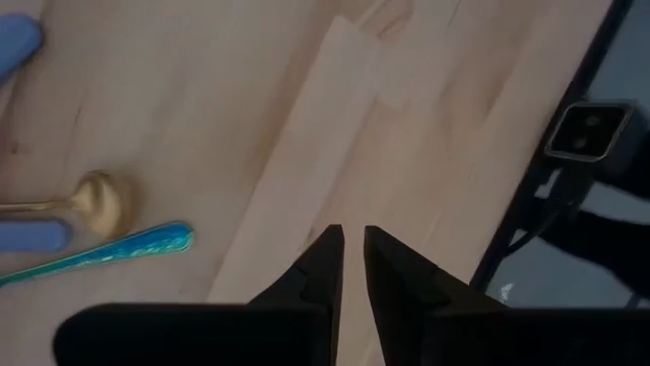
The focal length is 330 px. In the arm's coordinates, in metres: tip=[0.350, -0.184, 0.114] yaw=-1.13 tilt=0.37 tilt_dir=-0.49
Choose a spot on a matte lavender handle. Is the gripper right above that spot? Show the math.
Matte lavender handle: at (39, 235)
Spot straight below the gripper: (288, 191)
Gap right in the picture ≈ -0.144 m
Gap up in the picture ≈ -0.017 m
Picture right, in the arm's axes = (cos(yaw), sin(yaw)) = (cos(-1.13), sin(-1.13)) = (0.427, -0.904)
Picture up, in the arm's axes = (-sin(yaw), cos(yaw)) = (0.904, 0.427)
Move = gap right × picture right + gap up × picture up = -0.144 × (0.427, -0.904) + (-0.017) × (0.904, 0.427) = (-0.077, 0.123) m
New position = tip + move = (0.350, -0.184) + (-0.077, 0.123) = (0.273, -0.061) m
Length of the move = √((-0.077)² + 0.123²) = 0.145 m
Lined up (within 0.02 m)? 0.145 ≥ 0.02, so no
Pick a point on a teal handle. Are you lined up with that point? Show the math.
Teal handle: at (168, 238)
Spot straight below the gripper: (288, 191)
Gap right in the picture ≈ -0.077 m
Gap up in the picture ≈ -0.025 m
Picture right, in the arm's axes = (cos(yaw), sin(yaw)) = (cos(-1.13), sin(-1.13)) = (0.427, -0.904)
Picture up, in the arm's axes = (-sin(yaw), cos(yaw)) = (0.904, 0.427)
Move = gap right × picture right + gap up × picture up = -0.077 × (0.427, -0.904) + (-0.025) × (0.904, 0.427) = (-0.055, 0.059) m
New position = tip + move = (0.350, -0.184) + (-0.055, 0.059) = (0.295, -0.125) m
Length of the move = √((-0.055)² + 0.059²) = 0.081 m
Lined up (within 0.02 m)? 0.081 ≥ 0.02, so no
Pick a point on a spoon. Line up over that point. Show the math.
Spoon: at (100, 201)
Spot straight below the gripper: (288, 191)
Gap right in the picture ≈ -0.110 m
Gap up in the picture ≈ 0.001 m
Picture right, in the arm's axes = (cos(yaw), sin(yaw)) = (cos(-1.13), sin(-1.13)) = (0.427, -0.904)
Picture up, in the arm's axes = (-sin(yaw), cos(yaw)) = (0.904, 0.427)
Move = gap right × picture right + gap up × picture up = -0.110 × (0.427, -0.904) + 0.001 × (0.904, 0.427) = (-0.046, 0.100) m
New position = tip + move = (0.350, -0.184) + (-0.046, 0.100) = (0.304, -0.084) m
Length of the move = √((-0.046)² + 0.100²) = 0.110 m
Lined up already (within 0.02 m)? 0.110 ≥ 0.02, so no
